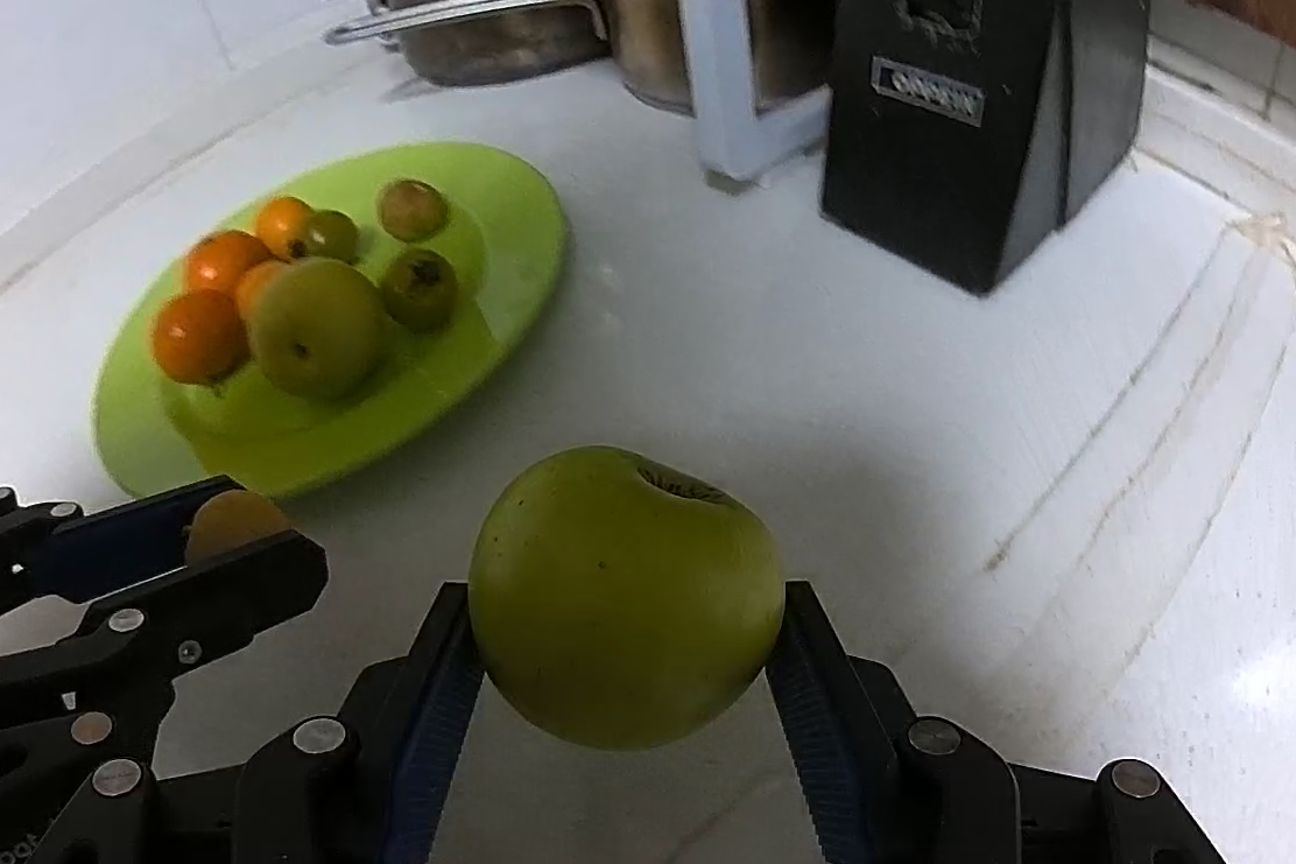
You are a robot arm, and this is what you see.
Which side of centre, right or left, is the only one the part of the lime-green plate located at (163,430) is present in?
=> left
If sunlight bounced off a mirror at the green apple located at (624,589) and landed on the black knife block located at (973,131), which way in the frame would the reflected light travel, left or right?
=> right
To pass between the green apple and the black knife block located at (973,131) without going around either, which side of the black knife block located at (973,131) should the fingers skim past, right or left?
=> left
Say someone nudges the lime-green plate located at (163,430) straight away from the middle of the picture. Would it slide right or left?
=> left
If the camera's near clipping plane were pushed steadily outward, which of the black knife block located at (973,131) or the green apple would get clipped first?
=> the green apple
